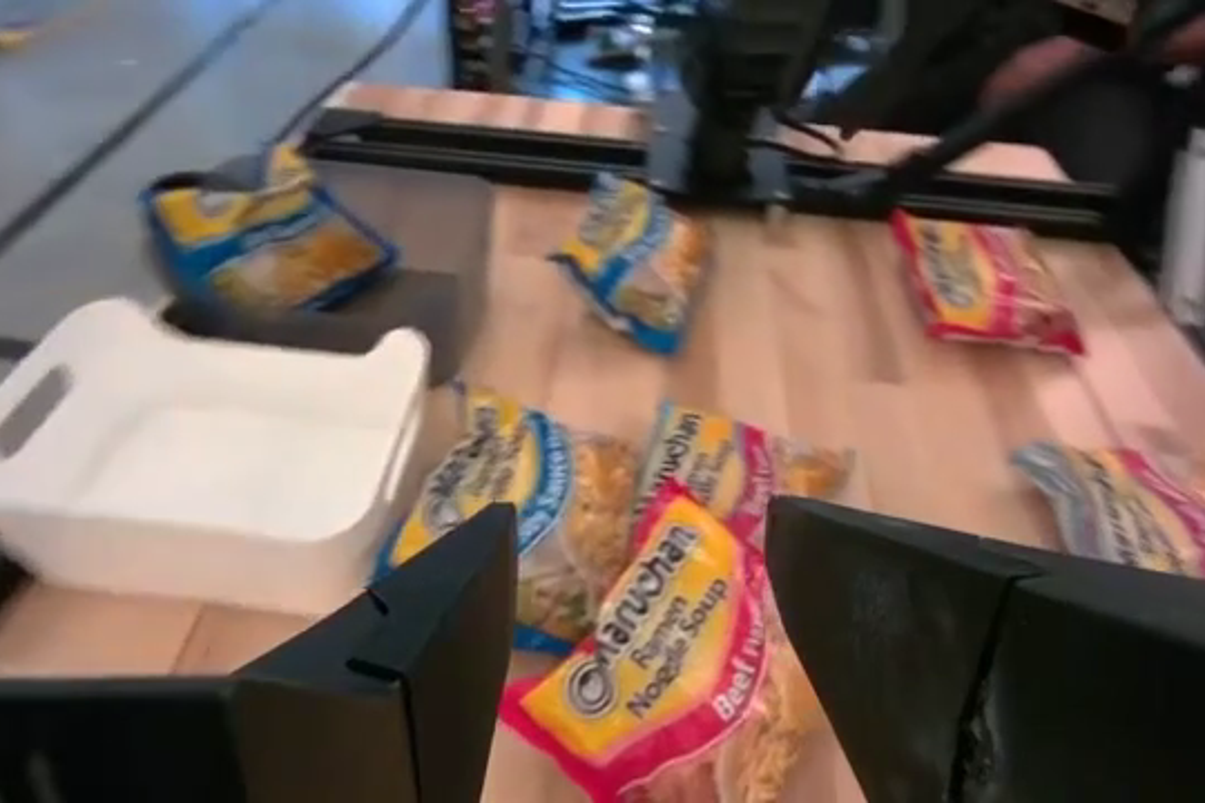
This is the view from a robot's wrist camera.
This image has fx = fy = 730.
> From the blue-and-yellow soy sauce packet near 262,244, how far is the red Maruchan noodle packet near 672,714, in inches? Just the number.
15.1
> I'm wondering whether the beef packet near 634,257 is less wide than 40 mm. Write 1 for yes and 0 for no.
0
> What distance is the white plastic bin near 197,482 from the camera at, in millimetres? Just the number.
403
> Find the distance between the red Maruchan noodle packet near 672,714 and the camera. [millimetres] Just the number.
279
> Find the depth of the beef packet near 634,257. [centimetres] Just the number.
51.3
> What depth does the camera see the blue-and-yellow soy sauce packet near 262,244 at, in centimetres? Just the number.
47.1
